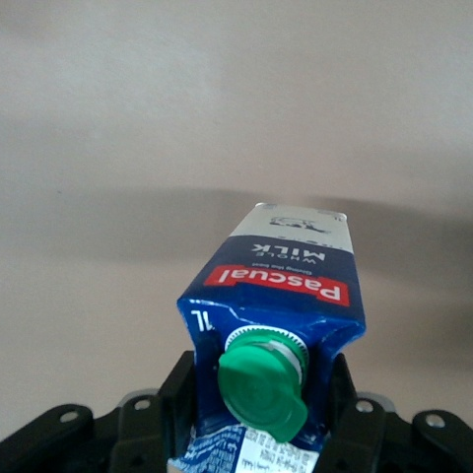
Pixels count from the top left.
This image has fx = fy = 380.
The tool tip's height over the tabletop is 29 centimeters.
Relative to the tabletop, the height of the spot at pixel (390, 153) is 0 centimeters.
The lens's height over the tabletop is 43 centimeters.
